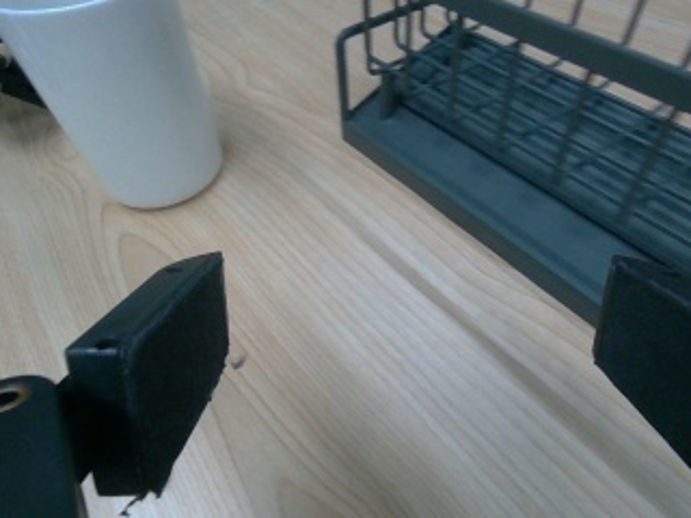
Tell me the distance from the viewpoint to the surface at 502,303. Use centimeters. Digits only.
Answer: 19.6
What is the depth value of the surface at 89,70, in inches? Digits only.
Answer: 7.3
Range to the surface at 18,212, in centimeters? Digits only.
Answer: 25.5
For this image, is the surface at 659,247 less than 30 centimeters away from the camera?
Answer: yes
